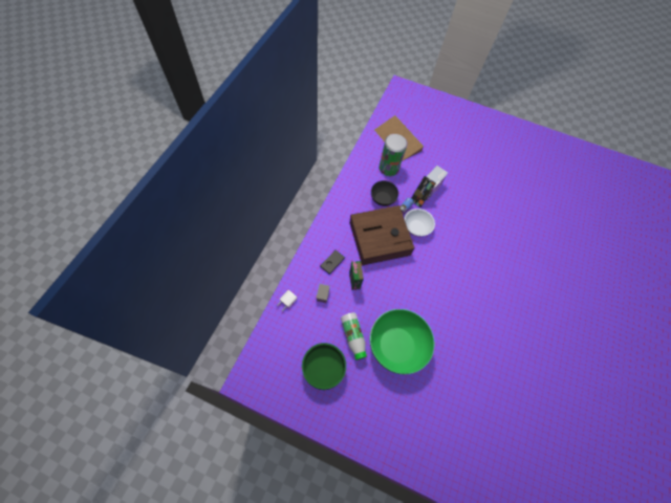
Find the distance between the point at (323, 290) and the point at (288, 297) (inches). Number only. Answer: 4
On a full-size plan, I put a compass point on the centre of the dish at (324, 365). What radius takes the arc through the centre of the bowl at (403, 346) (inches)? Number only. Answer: 8
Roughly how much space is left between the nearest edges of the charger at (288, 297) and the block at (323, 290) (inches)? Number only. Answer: 2
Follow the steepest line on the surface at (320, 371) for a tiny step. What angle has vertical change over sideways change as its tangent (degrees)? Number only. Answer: 0
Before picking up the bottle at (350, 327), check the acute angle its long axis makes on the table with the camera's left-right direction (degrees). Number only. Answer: 74
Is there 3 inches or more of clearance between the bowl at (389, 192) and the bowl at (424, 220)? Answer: No.
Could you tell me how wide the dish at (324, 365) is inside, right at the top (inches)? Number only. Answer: 4
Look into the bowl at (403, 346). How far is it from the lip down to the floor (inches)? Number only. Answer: 2
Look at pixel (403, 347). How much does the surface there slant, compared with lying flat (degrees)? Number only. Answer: 0
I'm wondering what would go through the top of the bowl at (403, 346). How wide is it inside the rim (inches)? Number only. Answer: 6
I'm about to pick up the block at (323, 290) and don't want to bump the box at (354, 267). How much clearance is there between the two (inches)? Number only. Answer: 2
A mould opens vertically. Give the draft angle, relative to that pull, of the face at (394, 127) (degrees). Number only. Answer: 74
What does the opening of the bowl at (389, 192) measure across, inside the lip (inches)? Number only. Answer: 3
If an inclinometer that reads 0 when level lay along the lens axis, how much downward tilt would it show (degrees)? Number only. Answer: 64
